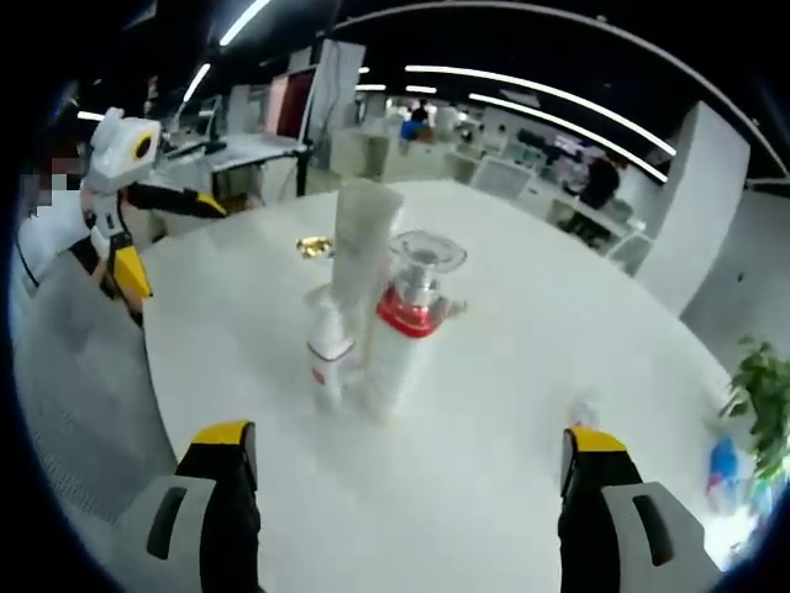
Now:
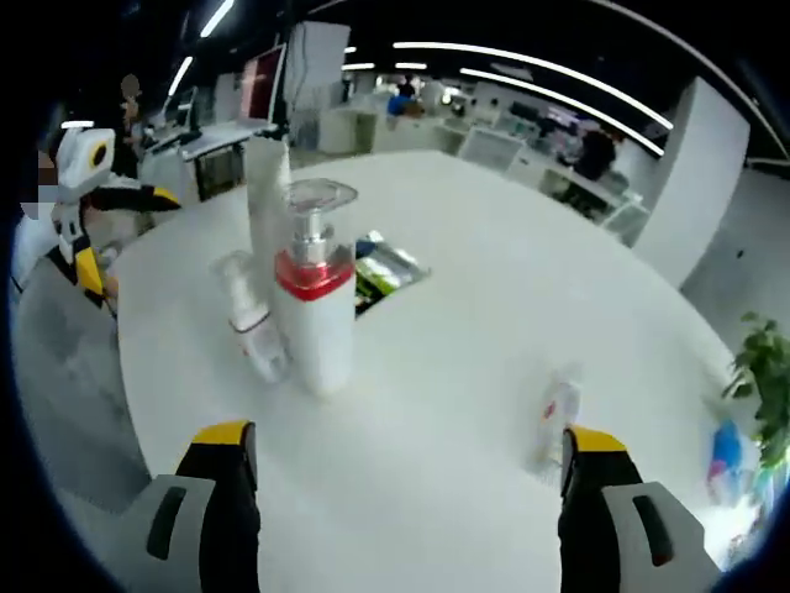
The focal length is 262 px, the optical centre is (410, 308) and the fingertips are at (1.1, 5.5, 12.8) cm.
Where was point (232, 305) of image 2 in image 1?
[323, 335]
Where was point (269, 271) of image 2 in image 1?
[368, 307]
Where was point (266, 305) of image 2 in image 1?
[352, 337]
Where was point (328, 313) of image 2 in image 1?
[424, 349]
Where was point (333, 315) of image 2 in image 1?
[426, 351]
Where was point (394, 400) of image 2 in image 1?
[445, 422]
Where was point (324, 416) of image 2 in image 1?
[379, 436]
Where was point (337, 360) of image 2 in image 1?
[409, 388]
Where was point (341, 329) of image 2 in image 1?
[424, 362]
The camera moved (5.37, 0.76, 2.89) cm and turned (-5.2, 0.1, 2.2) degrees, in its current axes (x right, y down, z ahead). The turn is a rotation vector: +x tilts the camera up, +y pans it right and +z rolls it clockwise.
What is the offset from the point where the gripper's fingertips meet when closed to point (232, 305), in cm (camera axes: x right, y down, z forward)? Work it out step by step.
Match in image 1: (323, 335)
Lens distortion: too large to triangulate
Depth: about 13.5 cm
Right of the camera: about -11.0 cm
Down from the camera: about -0.2 cm
From the fingertips = (right, down, depth) - fingertips = (-11.0, -0.2, 13.5) - (1.1, 5.5, 12.8) = (-12.1, -5.7, 0.7) cm
Between the fingers? no
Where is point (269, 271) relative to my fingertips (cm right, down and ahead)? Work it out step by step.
Match in image 1: (368, 307)
Lens distortion: too large to triangulate
Depth: about 15.1 cm
Right of the camera: about -9.1 cm
Down from the camera: about -2.4 cm
From the fingertips = (right, down, depth) - fingertips = (-9.1, -2.4, 15.1) - (1.1, 5.5, 12.8) = (-10.2, -7.9, 2.3) cm
Between the fingers? no
